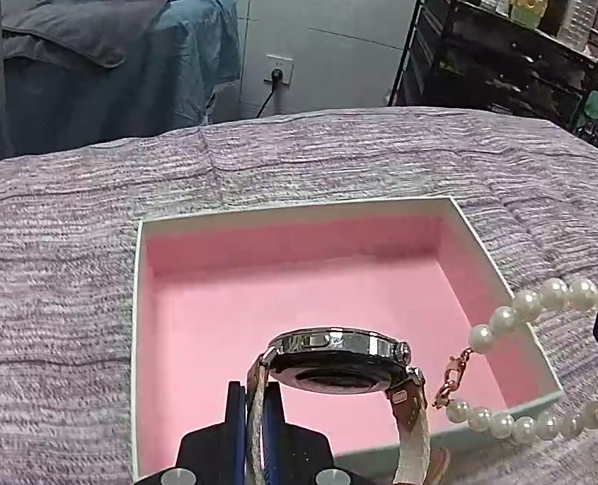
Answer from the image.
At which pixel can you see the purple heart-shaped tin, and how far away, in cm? I can't see the purple heart-shaped tin here.
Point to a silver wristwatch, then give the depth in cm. (333, 360), 10.7 centimeters
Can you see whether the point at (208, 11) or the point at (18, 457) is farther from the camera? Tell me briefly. The point at (208, 11).
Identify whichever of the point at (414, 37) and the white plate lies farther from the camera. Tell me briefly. I'd need a view that shows the white plate, and this one doesn't.
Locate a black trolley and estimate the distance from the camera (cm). (499, 45), 72.3 centimeters
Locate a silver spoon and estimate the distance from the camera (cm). I don't see any silver spoon in this image.
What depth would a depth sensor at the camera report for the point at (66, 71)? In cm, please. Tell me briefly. It's roughly 63.3 centimeters from the lens.
